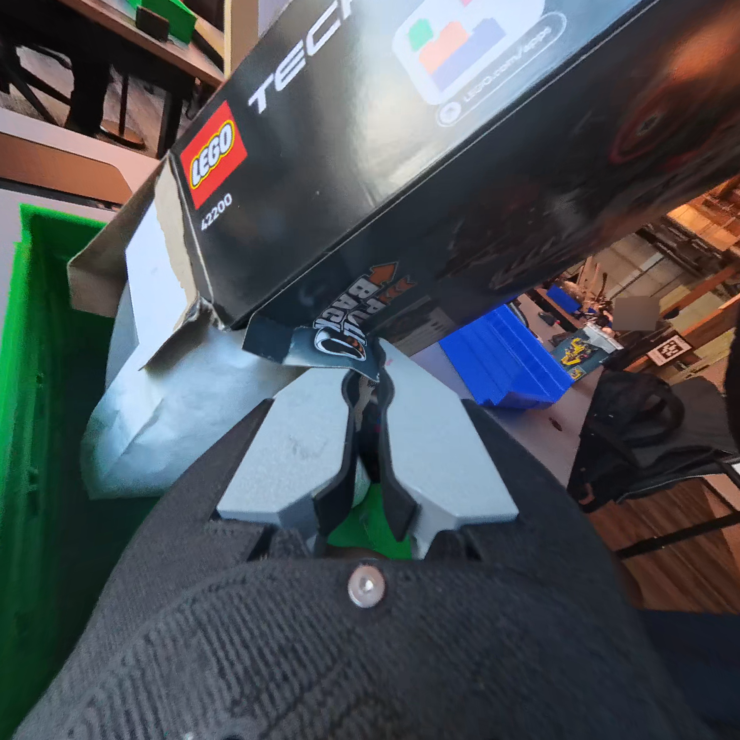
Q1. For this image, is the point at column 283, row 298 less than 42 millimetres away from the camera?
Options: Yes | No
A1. No

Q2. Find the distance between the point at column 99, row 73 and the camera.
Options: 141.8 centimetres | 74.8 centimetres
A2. 141.8 centimetres

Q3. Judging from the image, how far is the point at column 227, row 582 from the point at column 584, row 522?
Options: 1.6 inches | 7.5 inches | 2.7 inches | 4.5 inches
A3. 2.7 inches

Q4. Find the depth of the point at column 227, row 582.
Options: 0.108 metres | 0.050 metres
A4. 0.050 metres

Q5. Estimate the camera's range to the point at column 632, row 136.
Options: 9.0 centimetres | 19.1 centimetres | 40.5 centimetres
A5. 9.0 centimetres

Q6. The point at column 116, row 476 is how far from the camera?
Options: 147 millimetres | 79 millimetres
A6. 147 millimetres

